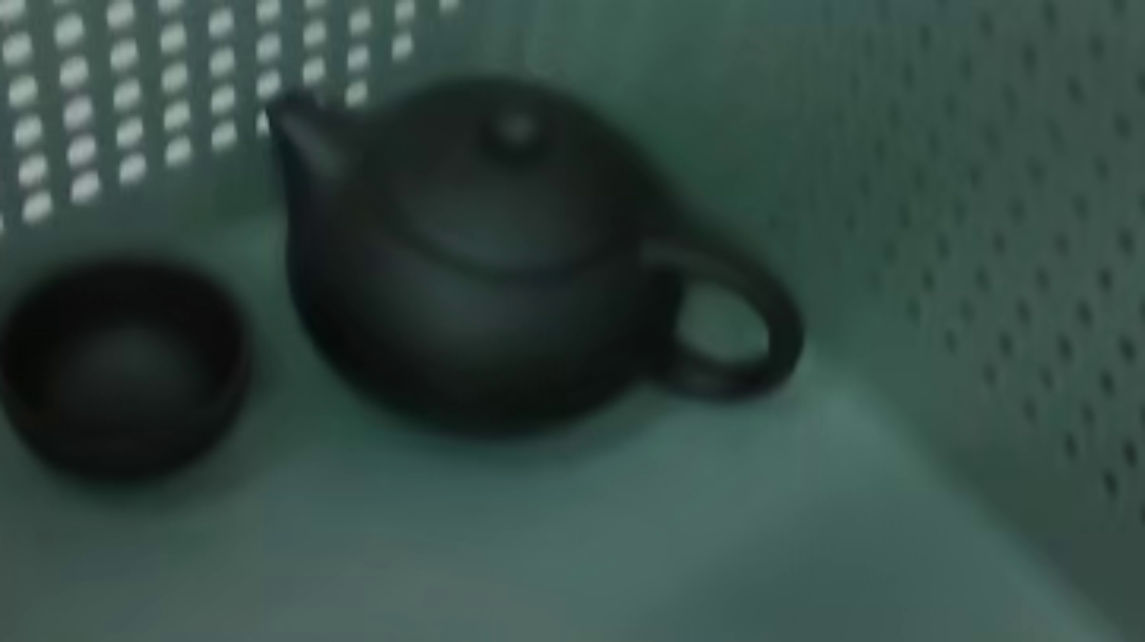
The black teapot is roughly 8.3 centimetres across.
